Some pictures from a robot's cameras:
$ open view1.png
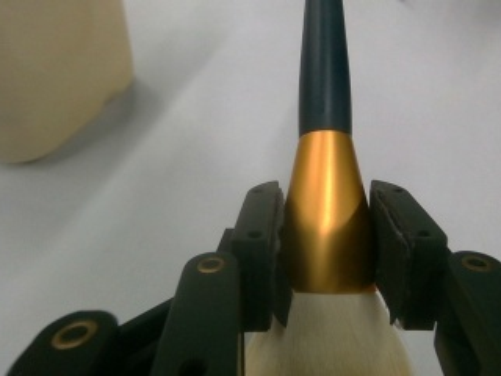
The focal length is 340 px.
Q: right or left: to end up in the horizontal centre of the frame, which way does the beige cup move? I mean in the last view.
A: Right.
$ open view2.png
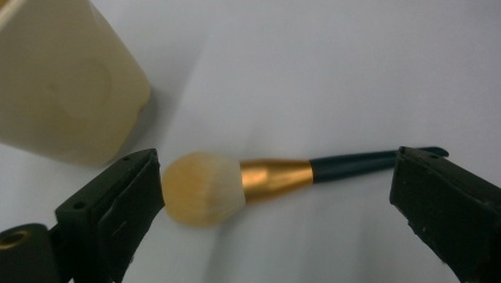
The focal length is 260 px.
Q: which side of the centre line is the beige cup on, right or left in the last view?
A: Left.
